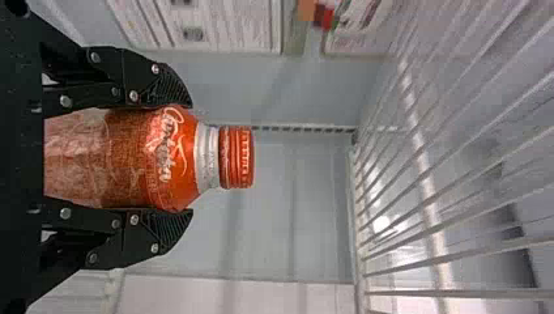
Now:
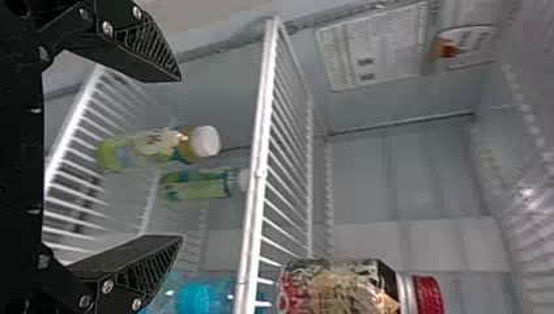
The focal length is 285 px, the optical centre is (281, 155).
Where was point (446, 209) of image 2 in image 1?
[296, 265]
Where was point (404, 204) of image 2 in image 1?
[241, 250]
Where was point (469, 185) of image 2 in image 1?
[333, 231]
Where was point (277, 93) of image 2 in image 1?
out of view
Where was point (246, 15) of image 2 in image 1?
out of view
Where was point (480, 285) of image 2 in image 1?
out of view
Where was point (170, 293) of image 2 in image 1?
out of view
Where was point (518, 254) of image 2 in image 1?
out of view
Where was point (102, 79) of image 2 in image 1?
out of view
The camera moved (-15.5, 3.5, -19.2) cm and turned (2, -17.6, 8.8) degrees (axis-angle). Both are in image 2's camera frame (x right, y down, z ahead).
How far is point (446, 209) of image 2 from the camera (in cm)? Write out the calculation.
In image 1: (296, 265)
Lens distortion: small
Corrected for the turn = (296, 265) rotated by (-2, 17.6, -8.8) degrees = (409, 275)
Disparity in y = 275 - 209 = 66 px
Pixels from centre = 275 - 155 = 120 px
Depth = (focal length * move down - pixels from centre * move ahead) / disparity = (285 * 3.5 - 120 * (-19.2)) / 66 = (997.5 - (-2304)) / 66 = 3301.5 / 66 = 50.0 cm
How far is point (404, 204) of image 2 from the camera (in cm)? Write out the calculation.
In image 1: (241, 250)
Lens distortion: small
Corrected for the turn = (241, 250) rotated by (-2, 17.6, -8.8) degrees = (345, 261)
Disparity in x = 345 - 404 = -59 px
Pixels from centre = 345 - 281 = 64 px
Depth = (focal length * move right - pixels from centre * move ahead) / disparity = (285 * (-15.5) - 64 * (-19.2)) / (-59) = (-4417.5 - (-1228.8)) / (-59) = -3188.7 / (-59) = 54.0 cm
